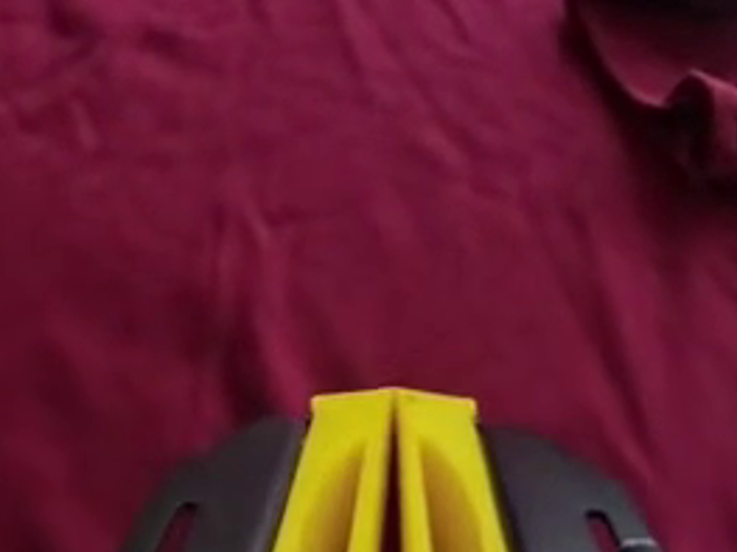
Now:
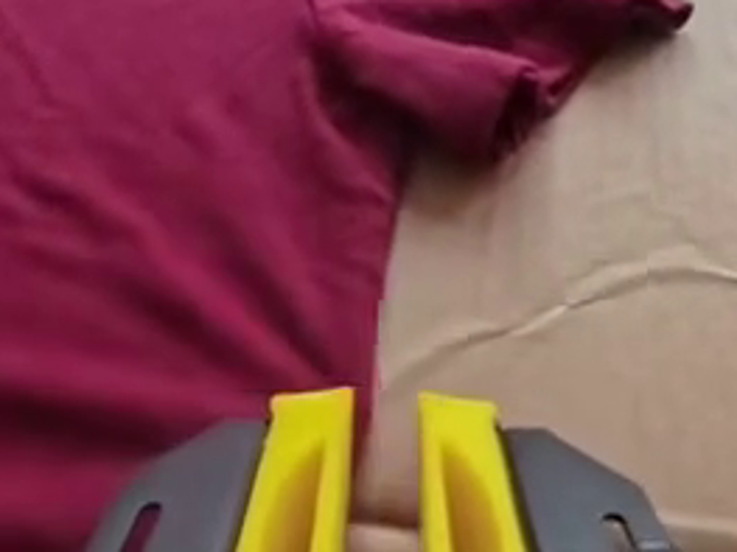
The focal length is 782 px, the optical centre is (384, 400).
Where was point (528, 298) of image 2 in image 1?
out of view
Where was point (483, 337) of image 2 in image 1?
out of view
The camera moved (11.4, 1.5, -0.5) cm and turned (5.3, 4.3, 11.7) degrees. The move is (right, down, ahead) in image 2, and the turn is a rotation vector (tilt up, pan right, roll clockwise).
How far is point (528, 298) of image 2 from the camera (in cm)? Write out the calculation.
In image 1: out of view, so can't triangulate
Estimated depth ~ 24.4 cm
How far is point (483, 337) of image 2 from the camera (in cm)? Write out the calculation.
In image 1: out of view, so can't triangulate
Estimated depth ~ 23.7 cm
